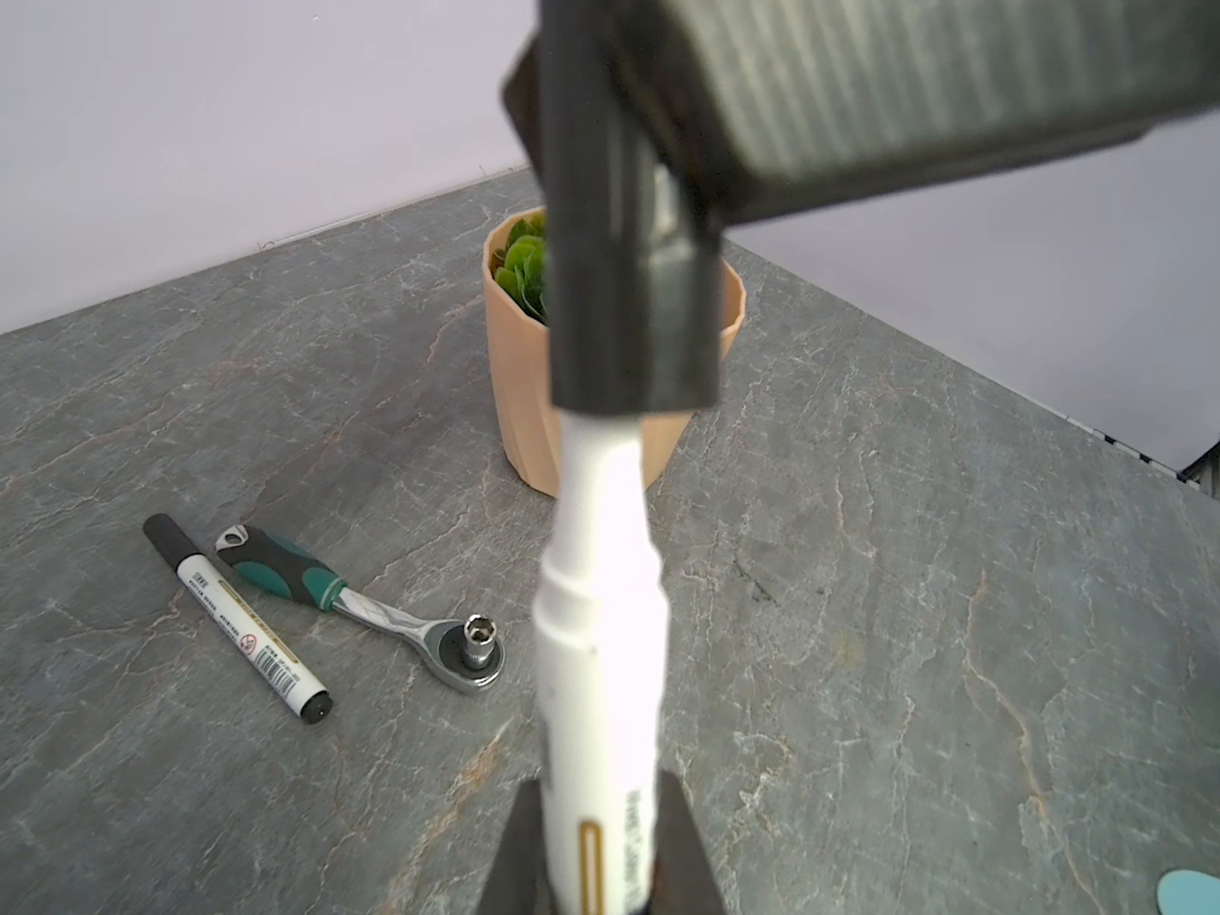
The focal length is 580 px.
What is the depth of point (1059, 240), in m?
0.488
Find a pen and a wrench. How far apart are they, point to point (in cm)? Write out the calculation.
Pen: at (304, 694), depth ≈ 24.9 cm
Wrench: at (458, 648), depth ≈ 27.0 cm
Difference in the image plane ≈ 6.3 cm
Depth difference = 27.0 - 24.9 = 2.1 cm
Distance = √(difference in the image plane² + depth difference²) = √(6.3² + 2.1²) = 6.6 cm
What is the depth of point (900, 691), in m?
0.309
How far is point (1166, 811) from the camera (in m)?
0.288
